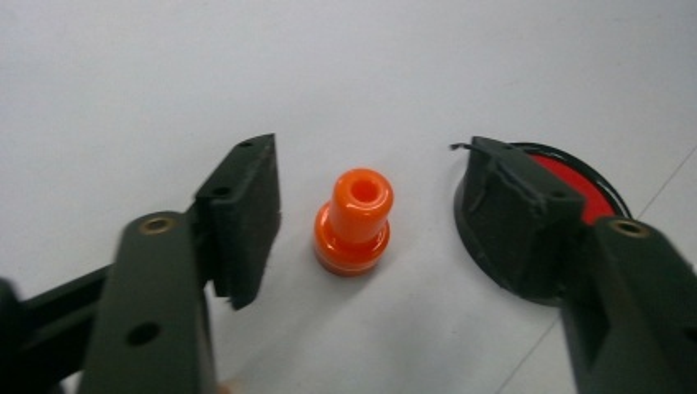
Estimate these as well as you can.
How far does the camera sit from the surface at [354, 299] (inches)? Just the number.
4.7
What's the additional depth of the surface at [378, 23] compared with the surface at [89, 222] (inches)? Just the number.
3.5
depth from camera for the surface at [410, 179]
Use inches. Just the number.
5.9
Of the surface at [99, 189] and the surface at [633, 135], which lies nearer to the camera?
surface at [99, 189]
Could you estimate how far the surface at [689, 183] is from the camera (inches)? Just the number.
6.7
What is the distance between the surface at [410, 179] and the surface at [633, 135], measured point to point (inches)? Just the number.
5.2
